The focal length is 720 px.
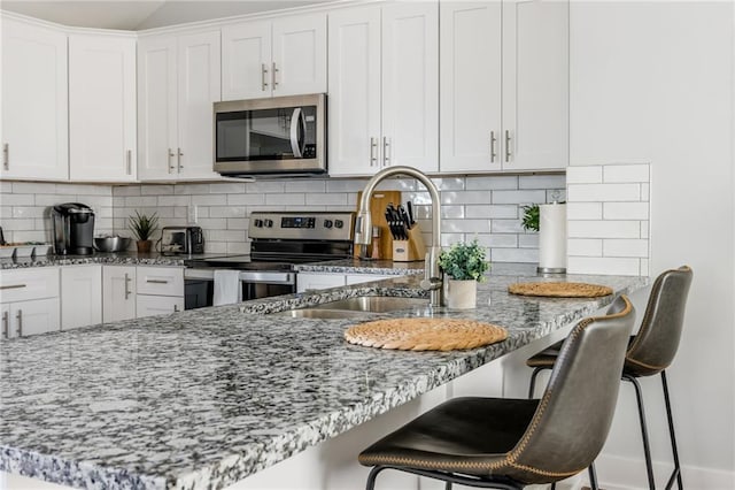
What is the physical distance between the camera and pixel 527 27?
3.63m

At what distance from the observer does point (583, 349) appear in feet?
3.83

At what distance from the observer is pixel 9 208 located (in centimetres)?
461

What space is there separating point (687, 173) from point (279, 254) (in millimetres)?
2473

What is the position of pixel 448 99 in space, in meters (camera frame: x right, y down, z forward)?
(0.43, -0.78, 3.84)

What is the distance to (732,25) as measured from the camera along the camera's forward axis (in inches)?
113

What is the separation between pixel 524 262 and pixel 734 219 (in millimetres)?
1324

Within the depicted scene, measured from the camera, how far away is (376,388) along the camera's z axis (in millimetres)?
1010

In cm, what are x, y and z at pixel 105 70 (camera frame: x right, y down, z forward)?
(-171, -113, 467)

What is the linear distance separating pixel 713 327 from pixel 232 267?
2.44m

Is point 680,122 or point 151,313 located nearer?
point 680,122

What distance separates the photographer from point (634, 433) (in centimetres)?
309

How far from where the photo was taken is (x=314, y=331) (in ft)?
4.99

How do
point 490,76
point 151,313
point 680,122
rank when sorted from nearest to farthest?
point 680,122, point 490,76, point 151,313

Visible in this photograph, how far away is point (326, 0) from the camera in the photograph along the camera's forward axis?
4.16 meters

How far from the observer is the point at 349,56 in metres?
4.08

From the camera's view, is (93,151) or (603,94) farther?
(93,151)

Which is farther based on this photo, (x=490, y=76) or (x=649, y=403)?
(x=490, y=76)

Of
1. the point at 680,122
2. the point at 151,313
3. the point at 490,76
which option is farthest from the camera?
the point at 151,313

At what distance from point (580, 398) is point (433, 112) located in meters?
2.88

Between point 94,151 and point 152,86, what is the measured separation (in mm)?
560

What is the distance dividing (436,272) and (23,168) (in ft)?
10.9

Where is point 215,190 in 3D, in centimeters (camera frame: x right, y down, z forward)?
(-104, -37, 492)
